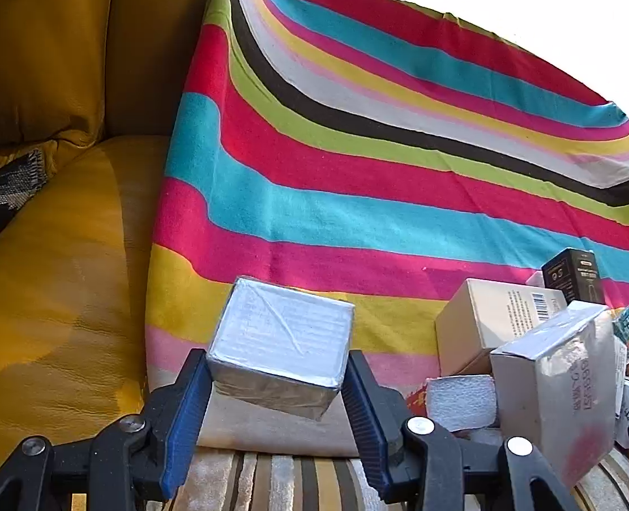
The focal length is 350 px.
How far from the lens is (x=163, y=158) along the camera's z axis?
274 mm

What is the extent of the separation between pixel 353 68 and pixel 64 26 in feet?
1.29

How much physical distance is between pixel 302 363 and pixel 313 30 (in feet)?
1.71

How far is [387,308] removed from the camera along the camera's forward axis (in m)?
0.24

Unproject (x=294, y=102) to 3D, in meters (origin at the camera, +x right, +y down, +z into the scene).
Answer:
(-0.019, -0.171, 0.363)

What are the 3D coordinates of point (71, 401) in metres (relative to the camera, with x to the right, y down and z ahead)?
(-0.126, 0.077, 0.139)

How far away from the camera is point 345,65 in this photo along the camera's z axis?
18.12 inches

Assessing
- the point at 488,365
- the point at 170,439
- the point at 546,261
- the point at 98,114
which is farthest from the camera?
the point at 546,261

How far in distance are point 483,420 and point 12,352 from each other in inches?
10.01

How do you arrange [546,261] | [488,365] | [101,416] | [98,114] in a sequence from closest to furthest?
[101,416] < [488,365] < [98,114] < [546,261]

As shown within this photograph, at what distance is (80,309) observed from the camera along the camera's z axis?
6.87 inches

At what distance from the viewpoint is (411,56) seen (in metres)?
0.51

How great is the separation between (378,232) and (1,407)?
0.966 feet

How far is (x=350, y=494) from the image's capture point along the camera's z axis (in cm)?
14.1

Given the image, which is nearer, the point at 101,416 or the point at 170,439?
the point at 170,439

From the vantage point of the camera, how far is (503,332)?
184mm

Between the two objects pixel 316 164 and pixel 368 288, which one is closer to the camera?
pixel 368 288

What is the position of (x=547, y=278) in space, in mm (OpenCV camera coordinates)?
(190, 17, 237)

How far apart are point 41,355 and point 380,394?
0.588 feet

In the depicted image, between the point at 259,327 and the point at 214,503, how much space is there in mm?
102

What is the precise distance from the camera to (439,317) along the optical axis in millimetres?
235

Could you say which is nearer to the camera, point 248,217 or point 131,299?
point 131,299

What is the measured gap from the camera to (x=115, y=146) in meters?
0.28
